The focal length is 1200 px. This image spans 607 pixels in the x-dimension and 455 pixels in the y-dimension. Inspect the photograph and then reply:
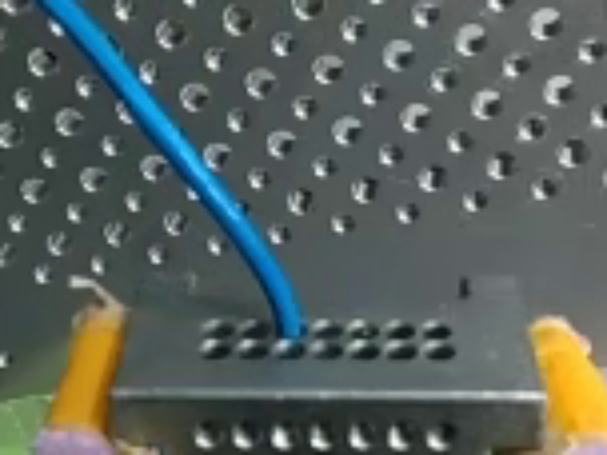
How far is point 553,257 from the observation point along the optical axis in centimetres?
35.6

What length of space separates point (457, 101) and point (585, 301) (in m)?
0.08

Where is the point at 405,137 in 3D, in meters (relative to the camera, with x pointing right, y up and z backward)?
(0.029, 0.026, -0.340)

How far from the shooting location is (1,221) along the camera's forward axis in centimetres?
37.7

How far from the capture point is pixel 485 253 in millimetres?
359

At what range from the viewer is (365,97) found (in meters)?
0.34

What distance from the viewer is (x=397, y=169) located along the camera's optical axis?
346 mm

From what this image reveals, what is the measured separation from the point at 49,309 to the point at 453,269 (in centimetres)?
13.3

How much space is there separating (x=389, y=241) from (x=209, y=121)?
0.214ft

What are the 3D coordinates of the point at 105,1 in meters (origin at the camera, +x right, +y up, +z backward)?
(-0.055, 0.062, -0.330)

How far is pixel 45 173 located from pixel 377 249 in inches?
4.06

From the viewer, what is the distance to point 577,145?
0.34 meters

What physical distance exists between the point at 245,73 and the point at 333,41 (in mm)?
27

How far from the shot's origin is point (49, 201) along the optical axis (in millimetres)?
371

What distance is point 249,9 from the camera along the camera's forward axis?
0.33 metres

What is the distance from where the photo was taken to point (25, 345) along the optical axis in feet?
1.33

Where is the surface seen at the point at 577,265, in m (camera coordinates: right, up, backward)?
(0.081, -0.011, -0.356)

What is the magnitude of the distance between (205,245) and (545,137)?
10.9 cm
